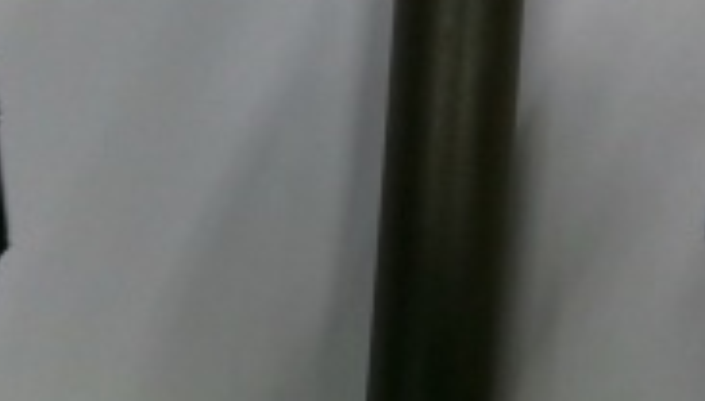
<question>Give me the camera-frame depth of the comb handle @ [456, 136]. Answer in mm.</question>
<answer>~121 millimetres</answer>
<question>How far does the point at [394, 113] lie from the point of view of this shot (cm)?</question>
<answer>~12.4 centimetres</answer>
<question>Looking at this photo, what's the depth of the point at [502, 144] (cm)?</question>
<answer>~12.2 centimetres</answer>
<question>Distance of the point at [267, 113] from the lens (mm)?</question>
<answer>~135 millimetres</answer>
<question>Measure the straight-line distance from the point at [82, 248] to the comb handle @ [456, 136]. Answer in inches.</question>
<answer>~2.6 inches</answer>
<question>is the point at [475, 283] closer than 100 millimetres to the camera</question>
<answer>Nope</answer>
